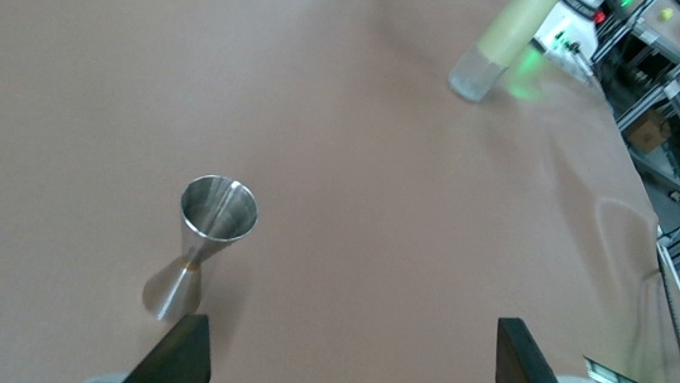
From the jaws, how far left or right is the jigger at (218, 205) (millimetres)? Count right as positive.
-97
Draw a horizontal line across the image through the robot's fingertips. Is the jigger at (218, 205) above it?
yes
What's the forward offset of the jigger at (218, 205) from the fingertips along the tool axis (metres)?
0.148
